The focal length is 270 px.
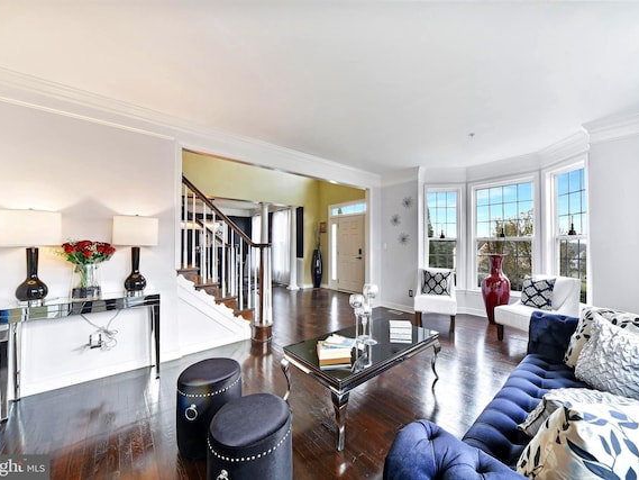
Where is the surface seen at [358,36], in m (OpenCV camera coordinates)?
(0.26, -1.30, 1.73)

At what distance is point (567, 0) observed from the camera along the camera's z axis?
1.41 m

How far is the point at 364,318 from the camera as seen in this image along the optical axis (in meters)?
2.18

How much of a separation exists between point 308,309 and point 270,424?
3809 mm

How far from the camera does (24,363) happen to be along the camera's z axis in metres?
2.28

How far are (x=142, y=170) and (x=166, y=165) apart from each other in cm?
23

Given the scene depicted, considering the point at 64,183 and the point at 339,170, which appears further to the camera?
the point at 339,170

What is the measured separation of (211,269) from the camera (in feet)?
12.0

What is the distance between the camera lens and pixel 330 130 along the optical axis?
319cm

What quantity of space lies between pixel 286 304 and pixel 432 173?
3702 millimetres

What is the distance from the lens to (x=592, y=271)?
2.89 metres

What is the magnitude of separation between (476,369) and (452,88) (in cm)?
258

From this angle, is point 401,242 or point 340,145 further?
point 401,242

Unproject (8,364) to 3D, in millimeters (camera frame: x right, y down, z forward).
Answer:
(-2204, 888, 2043)

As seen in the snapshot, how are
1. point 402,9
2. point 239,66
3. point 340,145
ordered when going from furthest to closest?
point 340,145 > point 239,66 > point 402,9

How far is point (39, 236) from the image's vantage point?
2.13 metres

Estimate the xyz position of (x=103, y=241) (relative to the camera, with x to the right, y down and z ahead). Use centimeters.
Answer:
(-197, 1, 260)

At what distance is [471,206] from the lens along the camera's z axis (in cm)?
456

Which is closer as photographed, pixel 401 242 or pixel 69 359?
pixel 69 359

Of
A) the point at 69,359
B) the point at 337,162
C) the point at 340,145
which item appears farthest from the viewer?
the point at 337,162

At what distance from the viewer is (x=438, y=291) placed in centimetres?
405

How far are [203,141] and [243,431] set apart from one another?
2.93 meters

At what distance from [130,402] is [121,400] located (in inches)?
3.8
